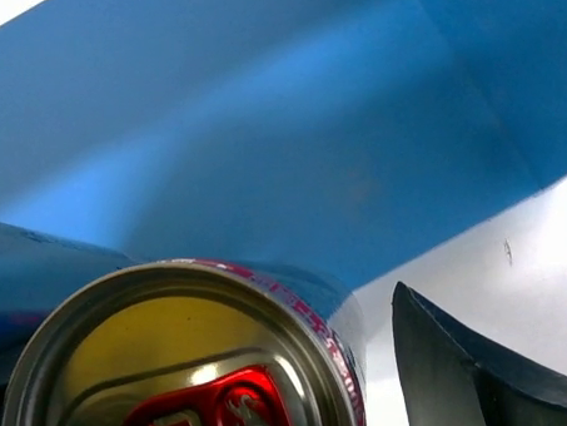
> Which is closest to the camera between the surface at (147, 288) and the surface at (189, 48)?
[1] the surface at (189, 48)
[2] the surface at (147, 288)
2
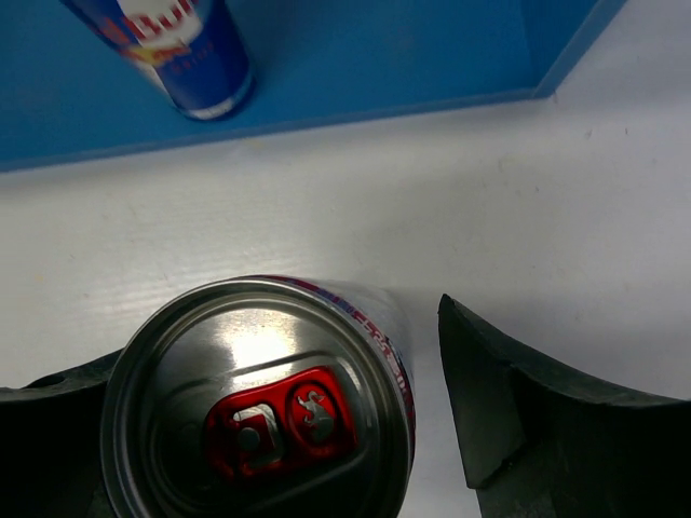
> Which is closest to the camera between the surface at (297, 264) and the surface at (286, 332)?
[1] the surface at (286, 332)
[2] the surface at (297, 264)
1
